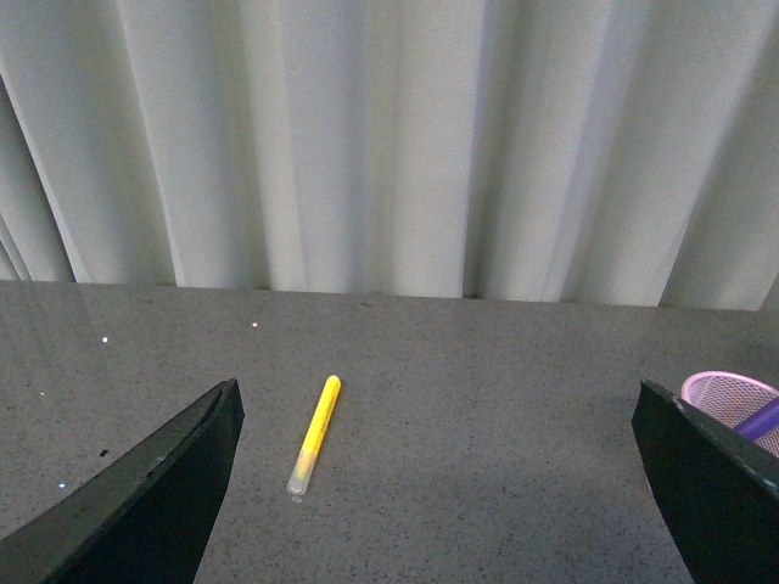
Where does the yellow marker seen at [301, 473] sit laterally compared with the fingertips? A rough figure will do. I'd say 8 centimetres to the left.
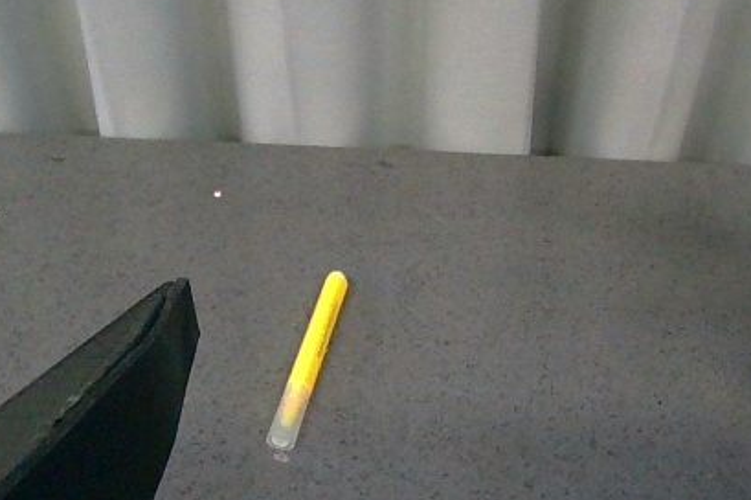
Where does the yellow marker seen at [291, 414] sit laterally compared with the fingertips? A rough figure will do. I'd say 8 centimetres to the left.
